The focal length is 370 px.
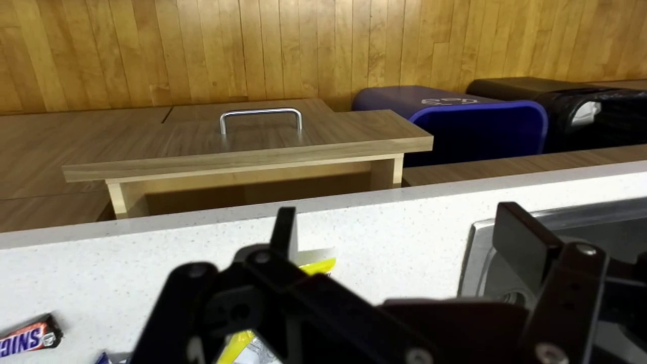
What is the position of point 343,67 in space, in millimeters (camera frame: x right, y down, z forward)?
(56, -367, 1188)

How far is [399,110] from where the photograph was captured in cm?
86.9

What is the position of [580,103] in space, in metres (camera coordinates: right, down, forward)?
(0.601, -0.185, 0.878)

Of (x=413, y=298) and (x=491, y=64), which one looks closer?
(x=413, y=298)

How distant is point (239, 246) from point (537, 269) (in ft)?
1.13

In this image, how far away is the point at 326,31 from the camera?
1135 mm

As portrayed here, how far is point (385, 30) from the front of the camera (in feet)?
3.85

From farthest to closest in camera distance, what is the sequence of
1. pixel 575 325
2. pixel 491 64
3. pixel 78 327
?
pixel 491 64
pixel 78 327
pixel 575 325

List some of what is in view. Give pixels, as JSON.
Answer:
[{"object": "yellow chip bag", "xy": [318, 266]}]

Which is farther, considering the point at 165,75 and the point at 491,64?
the point at 491,64

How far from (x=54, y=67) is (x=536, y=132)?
1.28 metres

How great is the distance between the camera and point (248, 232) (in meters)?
0.42

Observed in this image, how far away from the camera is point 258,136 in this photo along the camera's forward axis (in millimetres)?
479

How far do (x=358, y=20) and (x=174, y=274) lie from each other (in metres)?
1.17

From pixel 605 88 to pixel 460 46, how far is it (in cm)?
45.3

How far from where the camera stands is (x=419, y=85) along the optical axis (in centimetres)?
126.4

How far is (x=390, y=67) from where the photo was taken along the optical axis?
4.002 ft

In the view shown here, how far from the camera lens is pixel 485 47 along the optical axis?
126.5cm
